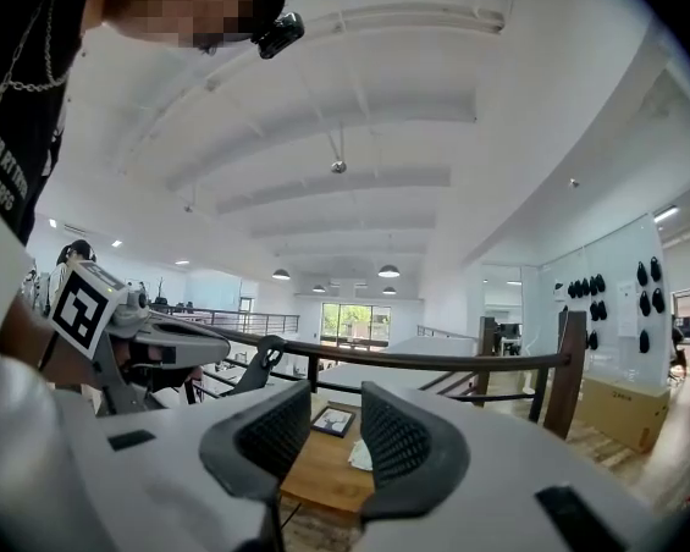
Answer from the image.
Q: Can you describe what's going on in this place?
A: This is a bright, white indoor space with a high curved ceiling, hanging lamps and a railing, seen past dark gripper fingers over a wooden surface. A person in dark clothing leans in at the upper left beside a device bearing a black-and-white square marker, and someone else is visible farther back. On the right, dark objects hang in rows on a white wall above a large cardboard box.
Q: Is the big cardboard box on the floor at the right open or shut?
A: It looks shut.
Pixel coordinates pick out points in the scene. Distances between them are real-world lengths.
Q: For the log: distance between point (504, 219) and point (353, 442)? Roughly is fine.
A: Approximately 2.1 metres.
Q: Tell me the distance between the camera and the point at (360, 457). Roughly is fine.
A: Roughly 0.4 metres from the viewpoint.
Q: In the actual world, point (319, 166) is how far from the point at (360, 457)? Roughly is fine.
A: I get 3.7 metres.
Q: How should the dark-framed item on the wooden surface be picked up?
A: Grip it gently by the edges of its frame and avoid pressing on the middle.
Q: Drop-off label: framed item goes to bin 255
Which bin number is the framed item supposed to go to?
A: It should go to bin 255.
